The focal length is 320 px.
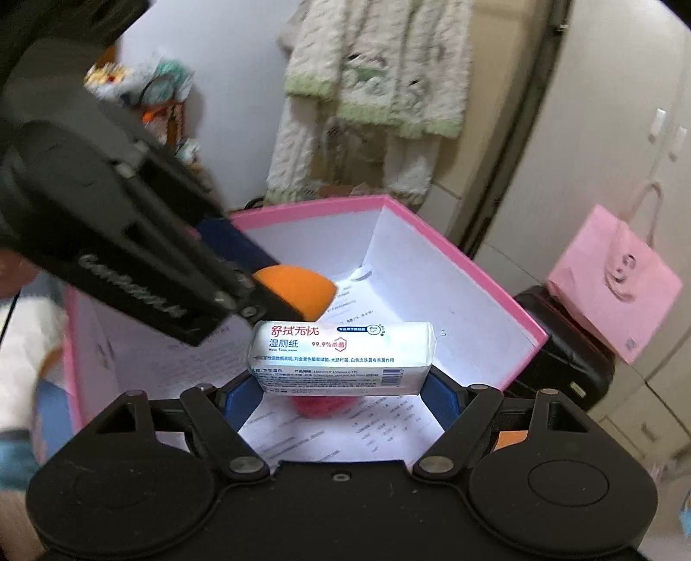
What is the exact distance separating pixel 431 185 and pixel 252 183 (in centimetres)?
84.8

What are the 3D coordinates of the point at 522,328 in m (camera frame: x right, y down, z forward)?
(0.144, 0.022, 0.225)

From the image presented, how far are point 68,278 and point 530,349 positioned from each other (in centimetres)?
26.8

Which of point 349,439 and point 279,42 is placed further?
point 279,42

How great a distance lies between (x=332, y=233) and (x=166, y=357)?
0.193m

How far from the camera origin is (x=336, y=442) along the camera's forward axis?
23.4cm

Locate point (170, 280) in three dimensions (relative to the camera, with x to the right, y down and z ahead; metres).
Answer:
(-0.046, -0.006, 0.078)

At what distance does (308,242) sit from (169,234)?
0.206 m

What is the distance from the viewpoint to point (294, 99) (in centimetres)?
72.9

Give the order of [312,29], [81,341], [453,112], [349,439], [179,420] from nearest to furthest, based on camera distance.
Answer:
[179,420]
[81,341]
[349,439]
[312,29]
[453,112]

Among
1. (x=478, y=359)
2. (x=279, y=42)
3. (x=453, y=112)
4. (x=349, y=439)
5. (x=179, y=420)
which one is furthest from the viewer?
(x=279, y=42)

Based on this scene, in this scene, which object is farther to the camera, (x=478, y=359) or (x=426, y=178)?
(x=426, y=178)

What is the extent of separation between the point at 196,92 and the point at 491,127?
1.118m

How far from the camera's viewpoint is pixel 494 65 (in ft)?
2.432

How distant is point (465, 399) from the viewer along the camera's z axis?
100 mm

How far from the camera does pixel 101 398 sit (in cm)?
14.2

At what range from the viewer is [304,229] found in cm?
28.1

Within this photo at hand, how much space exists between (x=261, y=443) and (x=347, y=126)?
134.7 centimetres

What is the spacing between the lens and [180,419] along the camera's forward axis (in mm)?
83

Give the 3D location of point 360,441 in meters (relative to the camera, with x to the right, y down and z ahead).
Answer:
(0.016, 0.112, 0.239)

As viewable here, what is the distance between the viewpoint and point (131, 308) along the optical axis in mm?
77

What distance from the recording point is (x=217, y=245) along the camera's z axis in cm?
16.6

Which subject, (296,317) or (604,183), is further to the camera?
(604,183)
